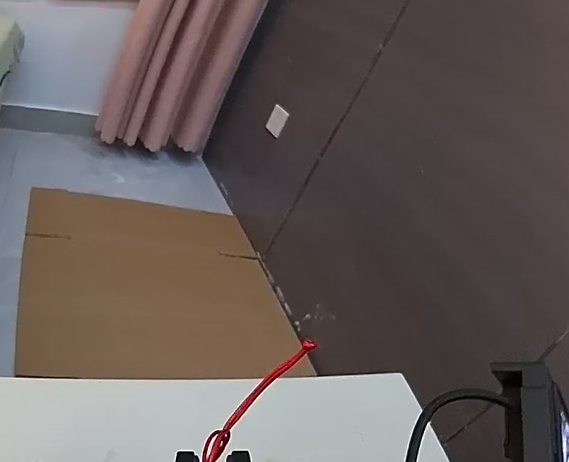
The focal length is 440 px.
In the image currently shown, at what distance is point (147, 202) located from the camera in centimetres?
132.0

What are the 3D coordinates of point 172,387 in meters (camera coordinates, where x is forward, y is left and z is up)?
(0.270, 0.075, -0.104)

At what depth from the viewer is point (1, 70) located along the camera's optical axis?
0.88m

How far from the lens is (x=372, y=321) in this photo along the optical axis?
2.992 ft

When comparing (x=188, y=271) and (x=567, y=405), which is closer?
(x=567, y=405)

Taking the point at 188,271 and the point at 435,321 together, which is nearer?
the point at 435,321

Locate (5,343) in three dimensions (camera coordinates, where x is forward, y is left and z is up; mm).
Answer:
(680, 526, -189)

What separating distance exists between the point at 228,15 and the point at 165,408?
4.750ft

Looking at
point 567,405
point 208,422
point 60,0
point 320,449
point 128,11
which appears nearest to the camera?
point 208,422

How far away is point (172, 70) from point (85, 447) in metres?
1.40

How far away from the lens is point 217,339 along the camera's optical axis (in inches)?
37.81

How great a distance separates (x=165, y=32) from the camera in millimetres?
1307

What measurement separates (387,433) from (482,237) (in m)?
0.52

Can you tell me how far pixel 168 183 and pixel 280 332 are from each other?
705 millimetres

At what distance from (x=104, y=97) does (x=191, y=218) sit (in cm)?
56.8

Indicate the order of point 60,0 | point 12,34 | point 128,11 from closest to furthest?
1. point 12,34
2. point 60,0
3. point 128,11

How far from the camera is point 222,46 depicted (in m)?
1.45

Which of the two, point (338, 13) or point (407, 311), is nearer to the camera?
point (407, 311)

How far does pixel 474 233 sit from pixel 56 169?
47.26 inches

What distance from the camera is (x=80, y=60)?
54.17 inches

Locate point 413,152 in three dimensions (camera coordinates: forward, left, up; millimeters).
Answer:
(904, -276, 179)

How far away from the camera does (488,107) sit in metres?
0.76

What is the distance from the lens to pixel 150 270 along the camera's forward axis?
105.3 cm
